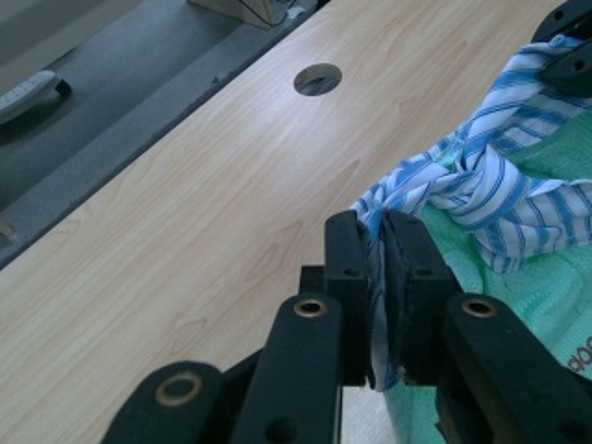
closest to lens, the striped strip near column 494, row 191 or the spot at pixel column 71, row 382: the striped strip near column 494, row 191
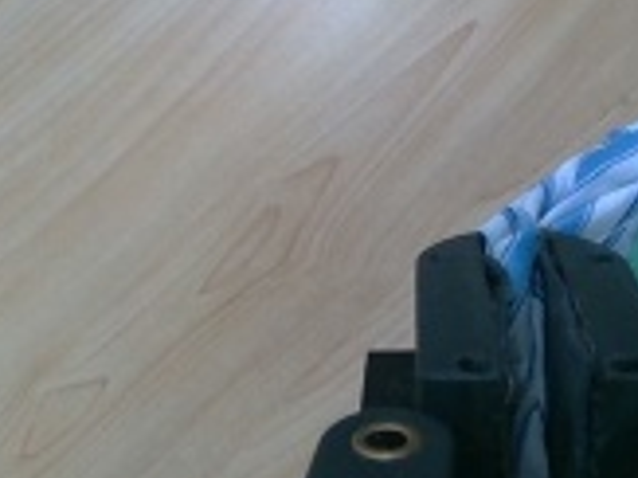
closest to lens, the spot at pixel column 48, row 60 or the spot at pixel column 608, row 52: the spot at pixel column 608, row 52
